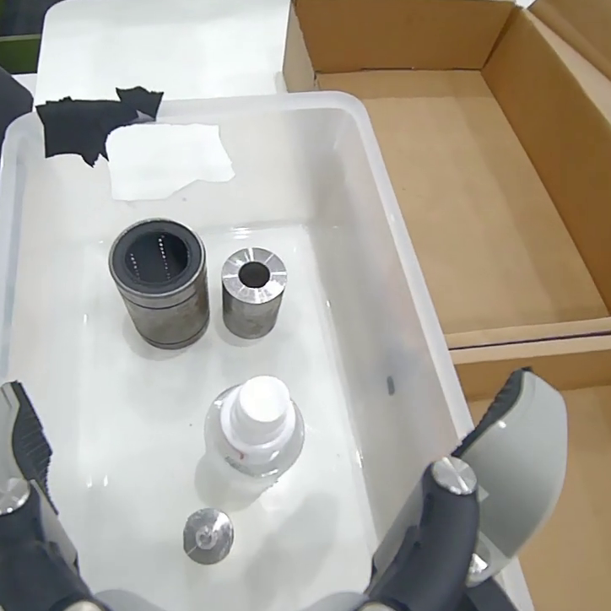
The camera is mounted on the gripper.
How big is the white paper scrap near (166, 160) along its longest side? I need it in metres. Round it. 0.07
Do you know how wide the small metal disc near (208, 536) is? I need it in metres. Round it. 0.02
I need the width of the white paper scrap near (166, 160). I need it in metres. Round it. 0.05
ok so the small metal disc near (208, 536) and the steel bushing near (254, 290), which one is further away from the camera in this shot steel bushing
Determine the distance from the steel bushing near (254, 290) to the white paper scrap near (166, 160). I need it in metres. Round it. 0.10
